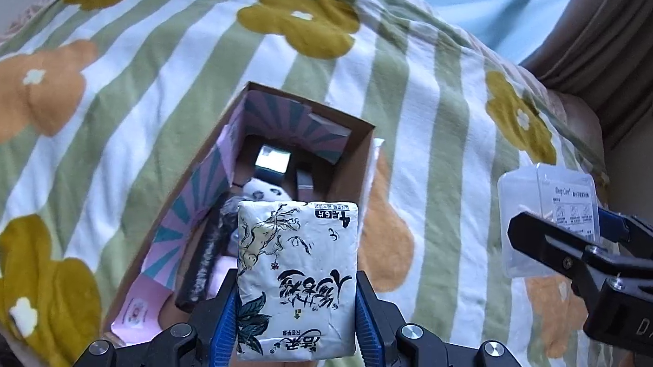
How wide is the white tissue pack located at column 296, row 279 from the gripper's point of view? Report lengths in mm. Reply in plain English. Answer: Edge to edge, the white tissue pack located at column 296, row 279 spans 42 mm.
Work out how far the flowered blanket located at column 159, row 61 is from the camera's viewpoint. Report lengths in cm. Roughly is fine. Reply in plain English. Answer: Relative to the camera, the flowered blanket located at column 159, row 61 sits at a depth of 41 cm.
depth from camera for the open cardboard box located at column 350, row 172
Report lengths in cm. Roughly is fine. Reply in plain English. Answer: The z-distance from the camera to the open cardboard box located at column 350, row 172 is 33 cm.
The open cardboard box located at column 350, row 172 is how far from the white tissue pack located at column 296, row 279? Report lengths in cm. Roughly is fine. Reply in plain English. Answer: The distance separating the white tissue pack located at column 296, row 279 and the open cardboard box located at column 350, row 172 is roughly 25 cm.
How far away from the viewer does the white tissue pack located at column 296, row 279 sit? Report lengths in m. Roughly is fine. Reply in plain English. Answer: The white tissue pack located at column 296, row 279 lies at roughly 0.10 m from the camera.
